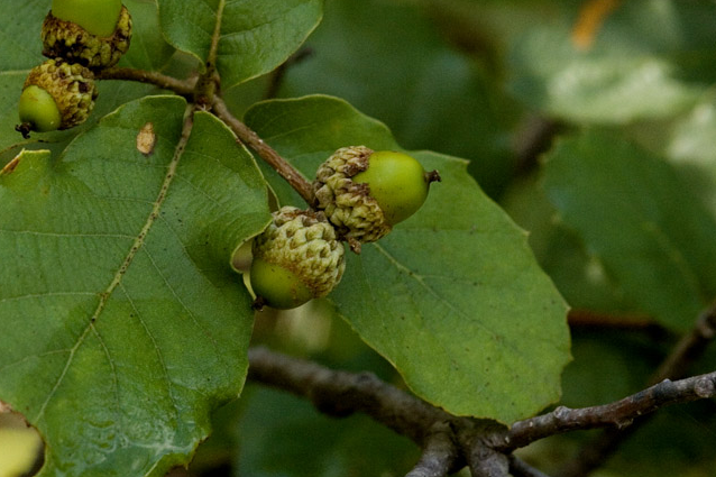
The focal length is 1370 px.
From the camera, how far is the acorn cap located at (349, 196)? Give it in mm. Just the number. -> 173
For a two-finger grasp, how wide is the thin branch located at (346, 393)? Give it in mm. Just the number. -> 7
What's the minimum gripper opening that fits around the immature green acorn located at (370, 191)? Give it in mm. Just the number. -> 12
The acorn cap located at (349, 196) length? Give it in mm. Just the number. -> 12
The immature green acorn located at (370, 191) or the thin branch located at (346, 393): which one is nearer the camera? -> immature green acorn
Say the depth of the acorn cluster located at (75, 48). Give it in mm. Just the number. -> 177
